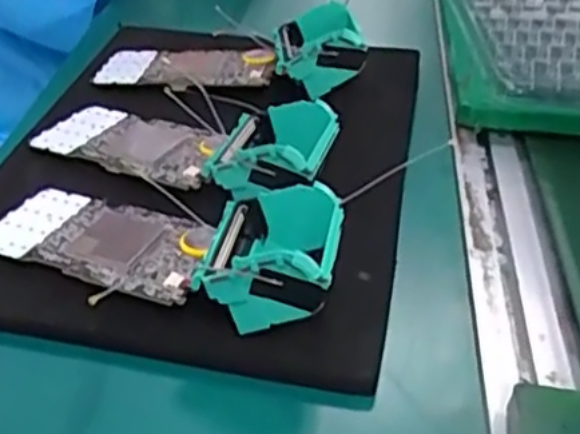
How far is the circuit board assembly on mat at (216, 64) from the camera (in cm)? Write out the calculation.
Edge pixels: (94, 83), (355, 21)
True span ≈ 19.8 cm
Span in pixels = √((355 − 94)² + (83 − 21)²) = 268 px
Focal length ≈ 790 px
Distance = focal length × true span / span in pixels = 790 × 19.8 / 268 = 58.4 cm
